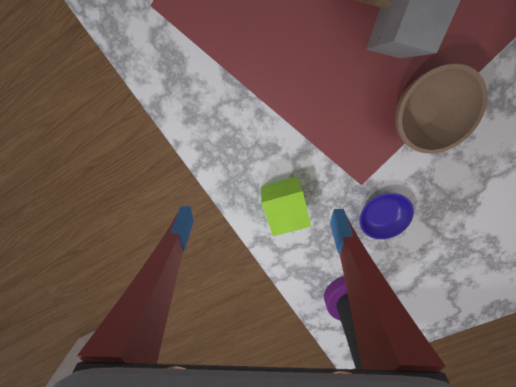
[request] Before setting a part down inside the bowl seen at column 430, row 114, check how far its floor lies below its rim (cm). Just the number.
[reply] 3.4
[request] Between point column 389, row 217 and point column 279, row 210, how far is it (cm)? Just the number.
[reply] 17.8
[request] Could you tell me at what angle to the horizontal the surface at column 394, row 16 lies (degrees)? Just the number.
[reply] 90
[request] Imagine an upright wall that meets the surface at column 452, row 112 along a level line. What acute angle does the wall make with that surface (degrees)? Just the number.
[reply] 45
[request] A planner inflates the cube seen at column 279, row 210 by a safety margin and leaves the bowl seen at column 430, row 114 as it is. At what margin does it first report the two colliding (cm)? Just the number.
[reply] 12.9
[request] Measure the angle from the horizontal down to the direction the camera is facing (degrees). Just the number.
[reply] 66
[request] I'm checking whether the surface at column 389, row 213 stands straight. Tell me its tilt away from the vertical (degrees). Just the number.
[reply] 90
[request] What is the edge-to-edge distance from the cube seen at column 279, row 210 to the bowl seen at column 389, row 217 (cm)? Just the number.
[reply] 7.5
